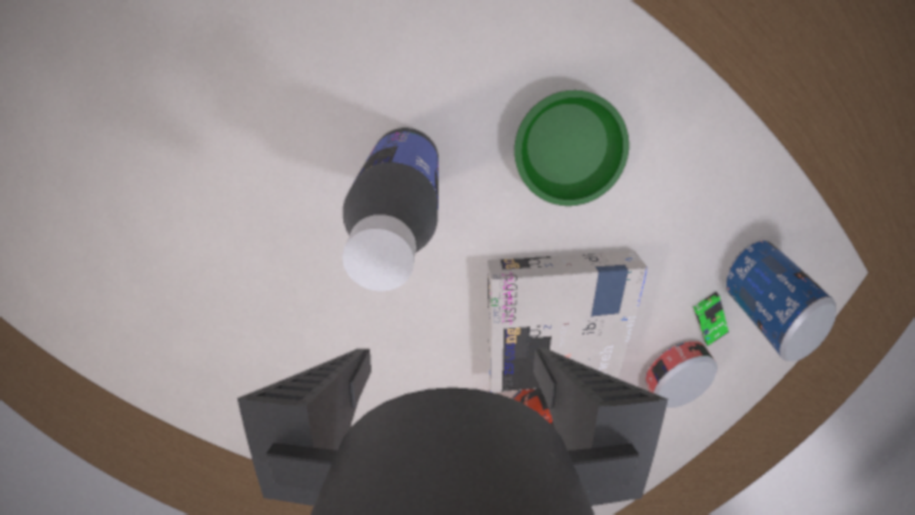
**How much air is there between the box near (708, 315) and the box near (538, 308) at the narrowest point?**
9cm

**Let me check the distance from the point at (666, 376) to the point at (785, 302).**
16cm

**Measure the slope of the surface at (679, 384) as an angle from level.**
0°

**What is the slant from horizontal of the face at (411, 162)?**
90°

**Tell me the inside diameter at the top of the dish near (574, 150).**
8cm

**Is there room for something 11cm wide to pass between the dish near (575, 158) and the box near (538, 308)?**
no

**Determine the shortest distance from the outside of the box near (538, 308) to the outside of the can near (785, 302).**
12cm

